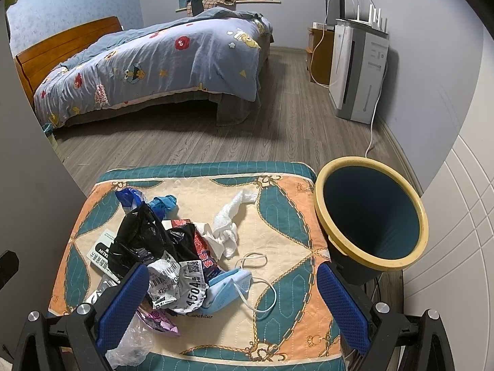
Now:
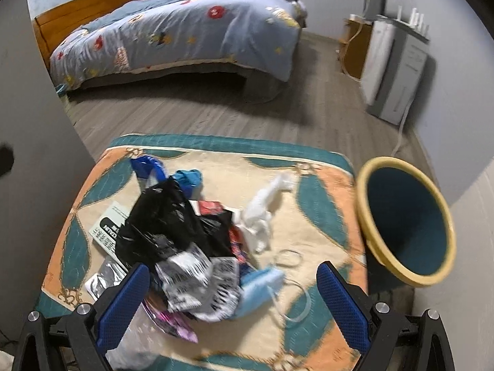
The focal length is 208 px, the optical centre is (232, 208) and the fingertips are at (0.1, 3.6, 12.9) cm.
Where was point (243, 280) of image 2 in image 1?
[213, 280]
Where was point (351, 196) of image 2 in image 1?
[311, 200]
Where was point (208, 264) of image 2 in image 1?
[177, 265]
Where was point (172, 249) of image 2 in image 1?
[151, 258]
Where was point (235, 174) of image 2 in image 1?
[205, 195]
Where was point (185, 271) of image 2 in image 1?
[161, 273]
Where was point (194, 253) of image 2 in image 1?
[166, 258]
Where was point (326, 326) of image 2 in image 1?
[296, 316]
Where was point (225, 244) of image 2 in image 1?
[190, 250]
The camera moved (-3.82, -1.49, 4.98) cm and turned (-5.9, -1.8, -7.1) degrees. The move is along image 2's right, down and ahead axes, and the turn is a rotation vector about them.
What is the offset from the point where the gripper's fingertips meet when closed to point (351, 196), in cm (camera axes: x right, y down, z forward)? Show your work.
In image 1: (311, 200)
Lens distortion: too large to triangulate
Depth ≈ 30.2 cm
Right of the camera ≈ 19.6 cm
Down from the camera ≈ -1.8 cm
Offset = (right, down, depth) - fingertips = (19.6, -1.8, 30.2) - (0.1, 3.6, 12.9) = (19.5, -5.4, 17.3) cm
Would the fingertips close on that exact spot? no
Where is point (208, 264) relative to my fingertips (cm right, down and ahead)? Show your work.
In image 1: (177, 265)
Lens distortion: too large to triangulate
Depth ≈ 16.9 cm
Right of the camera ≈ -2.1 cm
Down from the camera ≈ 4.7 cm
Offset = (right, down, depth) - fingertips = (-2.1, 4.7, 16.9) - (0.1, 3.6, 12.9) = (-2.2, 1.1, 4.0) cm
Would the fingertips close on that exact spot? no
